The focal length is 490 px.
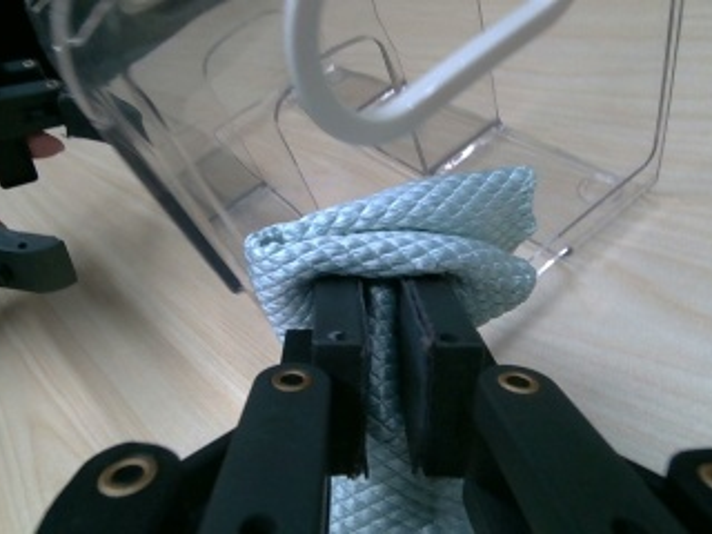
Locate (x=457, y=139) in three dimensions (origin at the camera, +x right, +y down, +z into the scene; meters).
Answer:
(0.052, -0.066, 0.252)

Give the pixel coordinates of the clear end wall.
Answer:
[526,134]

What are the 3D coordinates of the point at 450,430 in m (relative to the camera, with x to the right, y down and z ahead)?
(0.014, 0.025, 0.074)

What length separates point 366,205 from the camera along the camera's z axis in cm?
9.5

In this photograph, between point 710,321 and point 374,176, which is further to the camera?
point 374,176

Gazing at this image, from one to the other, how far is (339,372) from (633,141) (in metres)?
0.20

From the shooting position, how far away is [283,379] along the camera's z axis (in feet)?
0.23

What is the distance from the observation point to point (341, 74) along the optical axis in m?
0.34

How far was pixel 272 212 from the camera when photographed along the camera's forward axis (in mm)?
260

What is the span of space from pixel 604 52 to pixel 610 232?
0.428 ft

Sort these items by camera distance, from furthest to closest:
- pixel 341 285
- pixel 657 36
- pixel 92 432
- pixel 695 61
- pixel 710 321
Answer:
pixel 657 36 > pixel 695 61 > pixel 92 432 > pixel 710 321 > pixel 341 285

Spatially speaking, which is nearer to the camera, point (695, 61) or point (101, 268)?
point (695, 61)

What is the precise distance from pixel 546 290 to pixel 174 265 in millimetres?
184

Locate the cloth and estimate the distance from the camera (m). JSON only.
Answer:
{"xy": [392, 243], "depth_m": 0.091}

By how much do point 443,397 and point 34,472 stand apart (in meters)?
0.20

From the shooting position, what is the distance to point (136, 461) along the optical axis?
56mm

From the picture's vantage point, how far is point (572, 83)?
252mm

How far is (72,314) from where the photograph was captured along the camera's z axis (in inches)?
10.16

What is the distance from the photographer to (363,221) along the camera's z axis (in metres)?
0.09
